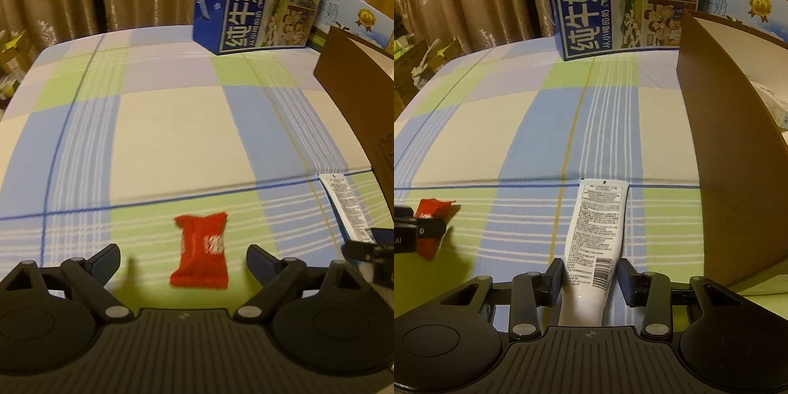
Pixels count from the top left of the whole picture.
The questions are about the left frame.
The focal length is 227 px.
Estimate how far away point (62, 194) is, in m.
0.21
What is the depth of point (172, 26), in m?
0.43
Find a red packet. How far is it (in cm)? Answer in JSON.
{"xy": [200, 253], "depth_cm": 16.9}
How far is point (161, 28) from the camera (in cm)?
42.5
